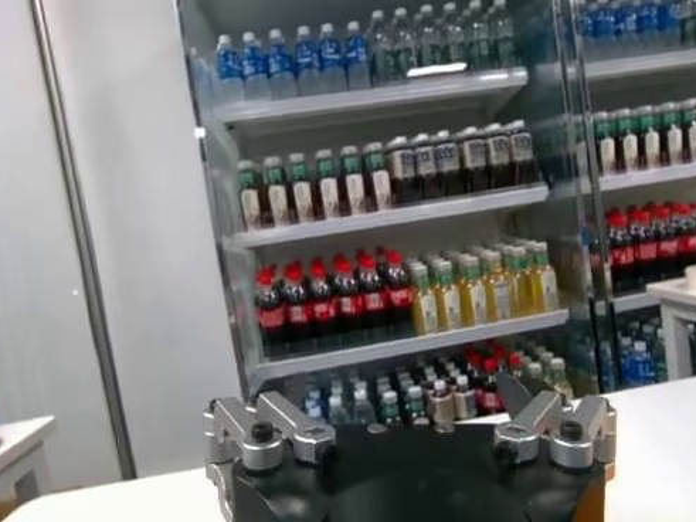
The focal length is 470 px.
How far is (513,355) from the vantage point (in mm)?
1305

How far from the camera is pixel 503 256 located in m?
1.339

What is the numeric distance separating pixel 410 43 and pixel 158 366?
1.434m

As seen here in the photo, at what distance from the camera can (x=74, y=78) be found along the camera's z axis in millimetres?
1756

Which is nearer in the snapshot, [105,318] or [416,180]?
[416,180]

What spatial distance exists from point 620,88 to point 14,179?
2.126 metres

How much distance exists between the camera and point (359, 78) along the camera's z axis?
132.3 cm

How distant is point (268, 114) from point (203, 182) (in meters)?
0.584

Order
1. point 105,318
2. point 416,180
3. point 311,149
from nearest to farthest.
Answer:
point 416,180, point 311,149, point 105,318

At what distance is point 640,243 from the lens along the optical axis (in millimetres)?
1329

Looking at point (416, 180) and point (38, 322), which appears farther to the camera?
point (38, 322)

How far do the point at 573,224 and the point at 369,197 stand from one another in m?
0.556

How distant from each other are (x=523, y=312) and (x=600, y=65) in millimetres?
725

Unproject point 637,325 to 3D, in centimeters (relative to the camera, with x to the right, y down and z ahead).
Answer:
(91.6, 20.4, 142.0)

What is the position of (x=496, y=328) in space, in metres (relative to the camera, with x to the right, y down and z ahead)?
(0.411, 0.185, 1.263)

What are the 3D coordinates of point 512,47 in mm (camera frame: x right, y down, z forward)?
(478, -617, 1333)

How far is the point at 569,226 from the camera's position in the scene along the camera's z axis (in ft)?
4.073

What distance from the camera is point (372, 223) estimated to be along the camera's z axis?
1.266 m

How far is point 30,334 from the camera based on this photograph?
177.4cm

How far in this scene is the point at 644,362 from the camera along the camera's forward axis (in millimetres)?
1312

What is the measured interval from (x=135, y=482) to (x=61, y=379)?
1.485 meters

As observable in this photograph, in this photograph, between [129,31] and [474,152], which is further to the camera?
[129,31]

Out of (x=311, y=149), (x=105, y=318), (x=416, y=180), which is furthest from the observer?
(x=105, y=318)
